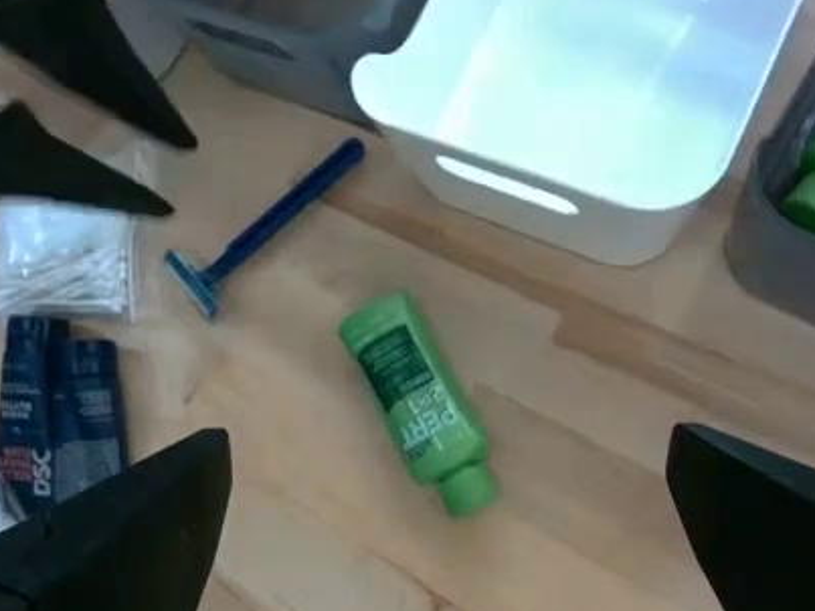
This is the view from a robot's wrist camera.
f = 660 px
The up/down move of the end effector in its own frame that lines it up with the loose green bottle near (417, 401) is 6 centimetres down.
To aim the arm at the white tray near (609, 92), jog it 9 centimetres to the right and 6 centimetres up.
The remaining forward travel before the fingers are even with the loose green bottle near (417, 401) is 15 centimetres.
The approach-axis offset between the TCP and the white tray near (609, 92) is 23 centimetres.
